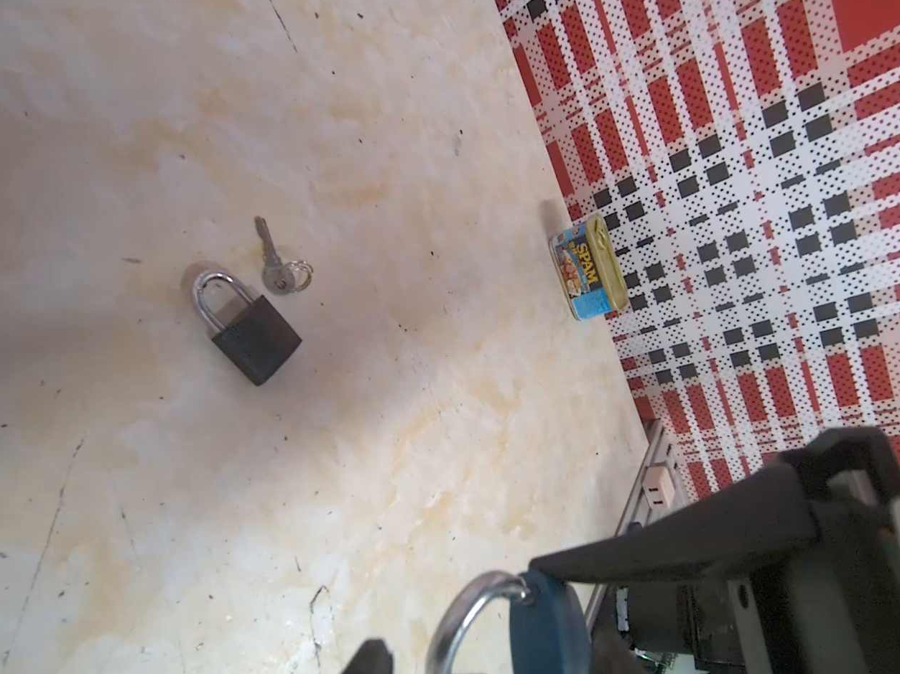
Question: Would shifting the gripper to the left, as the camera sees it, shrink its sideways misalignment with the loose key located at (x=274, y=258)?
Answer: yes

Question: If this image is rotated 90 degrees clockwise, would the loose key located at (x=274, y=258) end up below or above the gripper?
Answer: above

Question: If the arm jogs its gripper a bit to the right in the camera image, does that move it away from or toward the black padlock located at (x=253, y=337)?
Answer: away from

